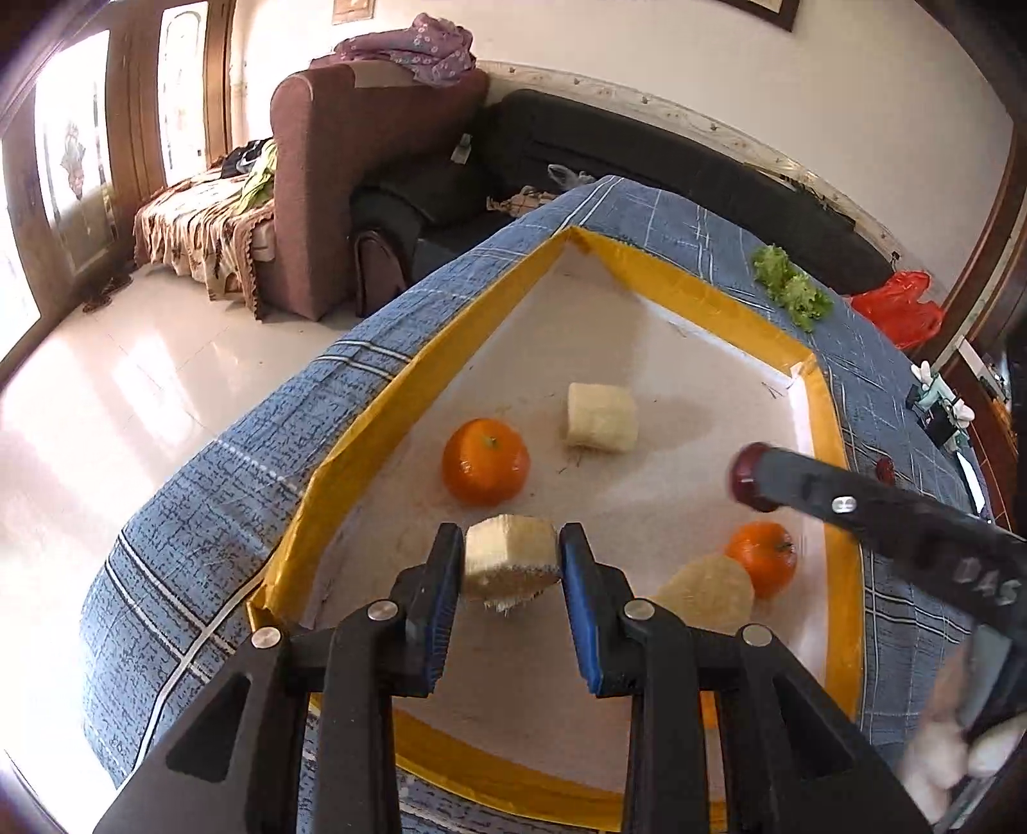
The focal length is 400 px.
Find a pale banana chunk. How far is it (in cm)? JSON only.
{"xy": [511, 557], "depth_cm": 10.0}
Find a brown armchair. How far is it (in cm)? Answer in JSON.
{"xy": [360, 161], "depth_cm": 96.7}
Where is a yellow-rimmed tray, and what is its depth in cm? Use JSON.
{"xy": [411, 385], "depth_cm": 15.6}
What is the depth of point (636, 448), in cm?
20.2
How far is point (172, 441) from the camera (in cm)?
93.4
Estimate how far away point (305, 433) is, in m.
0.158
